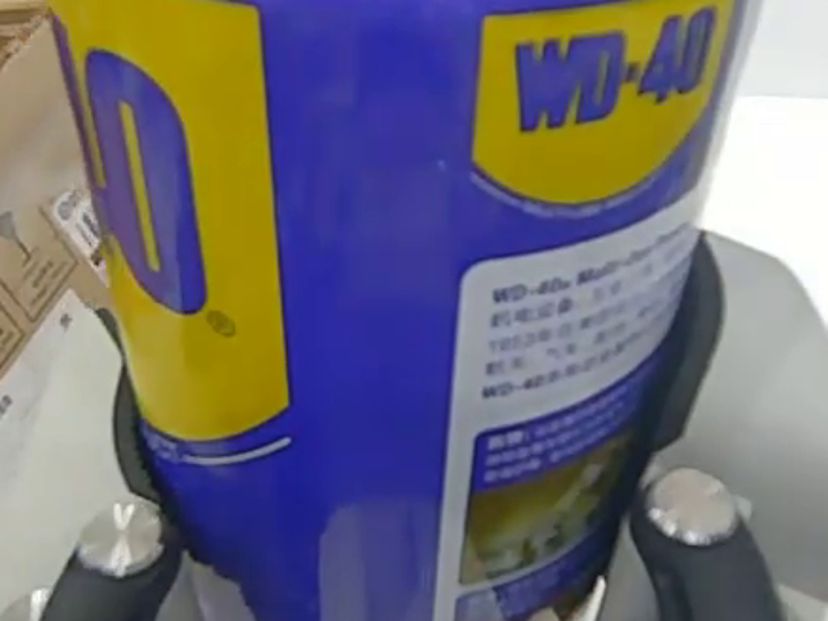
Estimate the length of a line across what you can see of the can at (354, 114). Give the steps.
Real size ≈ 5.5 cm
Endpoints: (74, 114), (730, 114)
Apparent size = 730 - 74 = 656 px
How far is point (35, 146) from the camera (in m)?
0.32
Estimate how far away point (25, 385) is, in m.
0.33
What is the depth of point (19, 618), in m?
0.08
